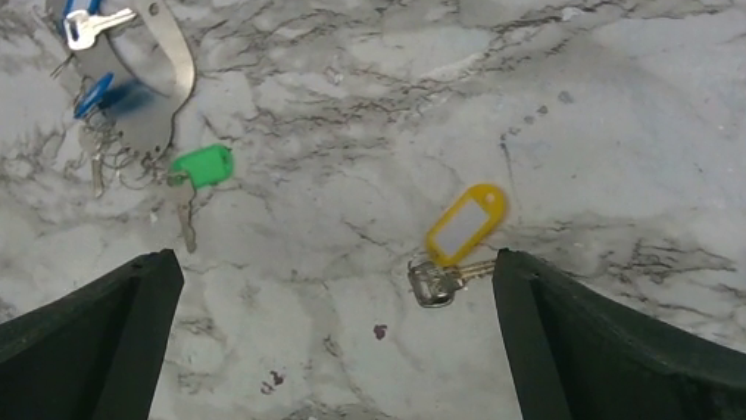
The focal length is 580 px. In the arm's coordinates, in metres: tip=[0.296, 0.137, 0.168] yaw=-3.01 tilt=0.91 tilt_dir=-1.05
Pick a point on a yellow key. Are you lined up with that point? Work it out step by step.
Yellow key: at (465, 223)
Where the gripper would land, going straight down: (480, 211)
Error right in the picture ≈ -0.007 m
Error up in the picture ≈ -0.006 m
Picture right, in the arm's axes = (cos(yaw), sin(yaw)) = (cos(-3.01), sin(-3.01)) = (-0.991, -0.131)
Picture up, in the arm's axes = (-sin(yaw), cos(yaw)) = (0.131, -0.991)
Move = error right · picture right + error up · picture up = -0.007 · (-0.991, -0.131) + (-0.006) · (0.131, -0.991) = (0.006, 0.007) m
Target = tip + move = (0.296, 0.137) + (0.006, 0.007) = (0.302, 0.144) m
Length of the move = √(0.006² + 0.007²) = 0.009 m
Lined up (within 0.02 m)? 0.009 < 0.02, so yes
